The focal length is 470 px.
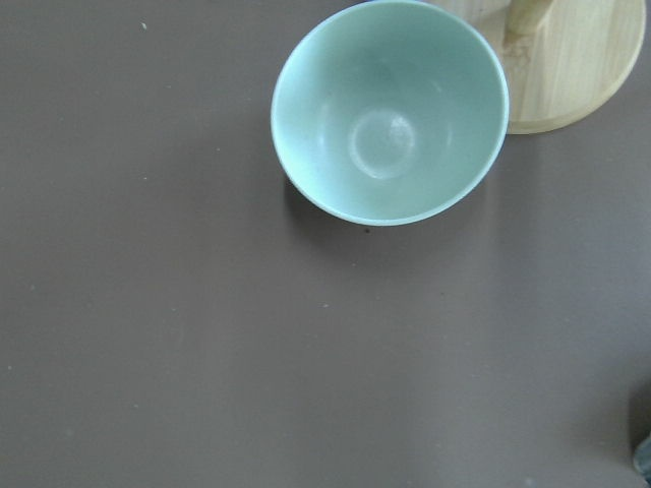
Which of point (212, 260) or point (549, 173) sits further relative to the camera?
point (212, 260)

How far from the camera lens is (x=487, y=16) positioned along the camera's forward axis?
0.314 m

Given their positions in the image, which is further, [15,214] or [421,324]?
[15,214]

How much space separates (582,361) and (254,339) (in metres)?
0.213

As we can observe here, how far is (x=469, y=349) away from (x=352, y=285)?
0.087 m

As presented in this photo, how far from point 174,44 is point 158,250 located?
0.516 ft

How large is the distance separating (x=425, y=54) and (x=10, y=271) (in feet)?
1.116

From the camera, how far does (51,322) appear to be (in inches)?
13.77

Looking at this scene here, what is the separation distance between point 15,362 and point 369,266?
0.274 meters

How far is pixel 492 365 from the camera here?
303mm

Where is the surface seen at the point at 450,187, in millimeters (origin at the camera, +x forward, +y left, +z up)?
(277, -73, 32)

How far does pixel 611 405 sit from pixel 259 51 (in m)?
0.336

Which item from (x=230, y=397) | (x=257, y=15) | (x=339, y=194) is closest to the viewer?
(x=339, y=194)

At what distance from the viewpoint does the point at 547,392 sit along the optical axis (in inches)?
11.67

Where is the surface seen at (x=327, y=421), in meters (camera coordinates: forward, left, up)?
(0.315, 0.000, -0.120)

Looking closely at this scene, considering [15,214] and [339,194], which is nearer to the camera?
[339,194]

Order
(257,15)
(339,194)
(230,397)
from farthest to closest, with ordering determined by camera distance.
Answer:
1. (257,15)
2. (230,397)
3. (339,194)

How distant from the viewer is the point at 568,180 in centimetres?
30.7

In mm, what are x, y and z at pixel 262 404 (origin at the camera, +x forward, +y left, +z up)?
(322, 44, -111)

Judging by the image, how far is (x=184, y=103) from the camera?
1.151 ft

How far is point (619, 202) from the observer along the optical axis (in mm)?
301

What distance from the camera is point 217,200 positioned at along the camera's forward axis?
340mm

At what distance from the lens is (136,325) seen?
1.116ft
